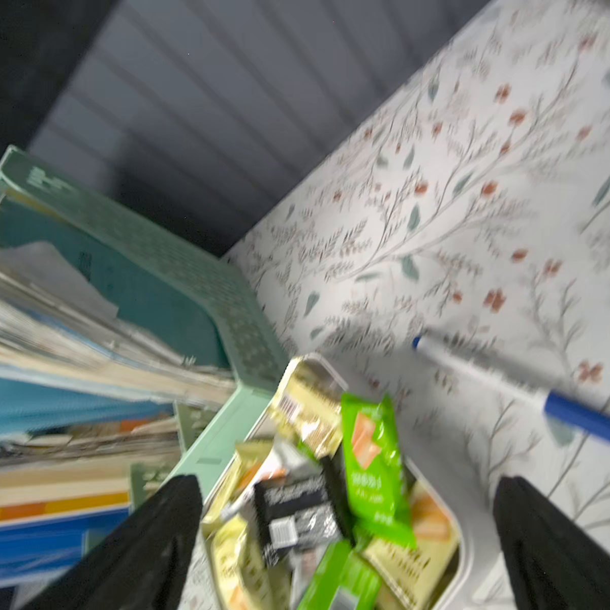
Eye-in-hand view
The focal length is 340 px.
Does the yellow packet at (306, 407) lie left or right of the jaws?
That's left.

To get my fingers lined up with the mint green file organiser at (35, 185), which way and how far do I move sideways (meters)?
It's 0.284 meters to the left.

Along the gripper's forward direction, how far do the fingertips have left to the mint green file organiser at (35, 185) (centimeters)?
I'd say 24.9 centimeters.

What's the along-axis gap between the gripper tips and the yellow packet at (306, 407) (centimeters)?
14.4 centimeters ahead.

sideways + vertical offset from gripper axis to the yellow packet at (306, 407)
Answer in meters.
Shift 0.037 meters to the left and 0.106 meters down.

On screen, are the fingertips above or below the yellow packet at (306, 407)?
In the shot, the fingertips are below the yellow packet at (306, 407).

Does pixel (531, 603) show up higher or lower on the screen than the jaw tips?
In the image, pixel (531, 603) appears lower than the jaw tips.

